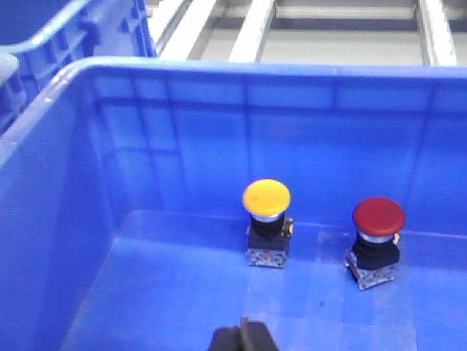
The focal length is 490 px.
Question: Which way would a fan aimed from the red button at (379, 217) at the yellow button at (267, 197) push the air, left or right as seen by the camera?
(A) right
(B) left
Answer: (B) left

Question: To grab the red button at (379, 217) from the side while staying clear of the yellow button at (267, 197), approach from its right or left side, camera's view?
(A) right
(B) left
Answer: (A) right

